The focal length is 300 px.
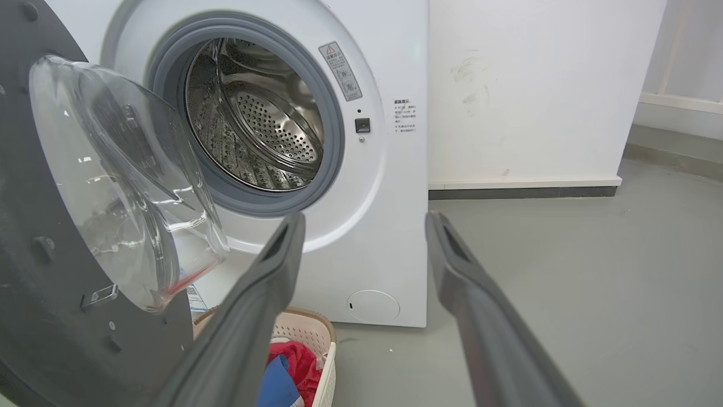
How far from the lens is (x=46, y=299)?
165 mm

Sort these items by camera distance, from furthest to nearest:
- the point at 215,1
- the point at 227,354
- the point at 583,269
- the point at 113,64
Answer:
1. the point at 583,269
2. the point at 113,64
3. the point at 215,1
4. the point at 227,354

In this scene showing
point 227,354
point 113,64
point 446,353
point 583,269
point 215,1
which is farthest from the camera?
point 583,269

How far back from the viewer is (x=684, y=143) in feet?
4.006

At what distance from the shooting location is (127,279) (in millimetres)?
230

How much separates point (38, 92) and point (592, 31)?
115.0cm

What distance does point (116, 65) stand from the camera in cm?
47.6

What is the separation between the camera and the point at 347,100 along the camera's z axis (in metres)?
0.448

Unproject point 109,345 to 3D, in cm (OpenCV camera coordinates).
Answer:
(-17.3, 9.8, 20.1)

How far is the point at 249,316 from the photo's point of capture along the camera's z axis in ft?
0.244

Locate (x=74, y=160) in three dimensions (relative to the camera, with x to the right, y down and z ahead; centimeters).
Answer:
(-20.9, -3.1, 21.4)

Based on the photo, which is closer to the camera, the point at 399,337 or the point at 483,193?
the point at 399,337

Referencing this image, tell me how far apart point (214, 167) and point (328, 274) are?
32.2 cm

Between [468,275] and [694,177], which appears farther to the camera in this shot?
[694,177]

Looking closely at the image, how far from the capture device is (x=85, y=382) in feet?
0.604

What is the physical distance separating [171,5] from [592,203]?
1.261 m

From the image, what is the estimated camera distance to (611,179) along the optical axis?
1.023m

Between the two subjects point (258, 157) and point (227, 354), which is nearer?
point (227, 354)

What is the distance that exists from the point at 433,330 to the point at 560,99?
2.609ft

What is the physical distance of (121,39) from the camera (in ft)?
1.492

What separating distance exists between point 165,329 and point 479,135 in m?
1.007

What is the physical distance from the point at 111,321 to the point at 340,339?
1.816 feet

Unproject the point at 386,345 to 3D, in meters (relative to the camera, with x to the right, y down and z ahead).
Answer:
(0.055, 0.316, 0.675)
